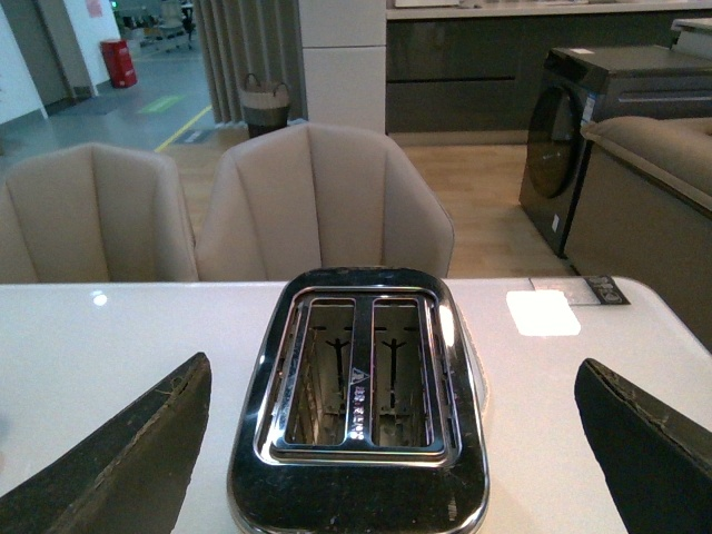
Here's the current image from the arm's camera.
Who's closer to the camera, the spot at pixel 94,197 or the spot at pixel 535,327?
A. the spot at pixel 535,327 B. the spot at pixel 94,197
A

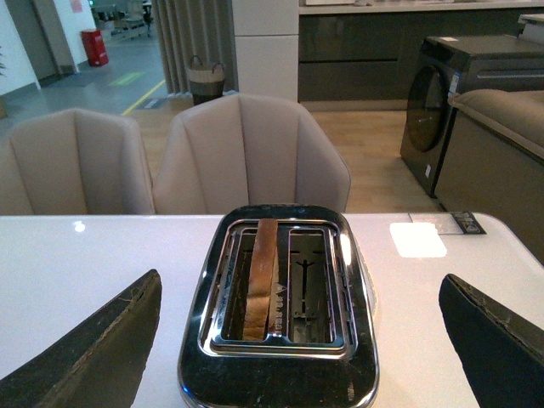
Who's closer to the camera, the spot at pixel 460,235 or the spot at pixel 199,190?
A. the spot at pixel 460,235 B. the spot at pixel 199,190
A

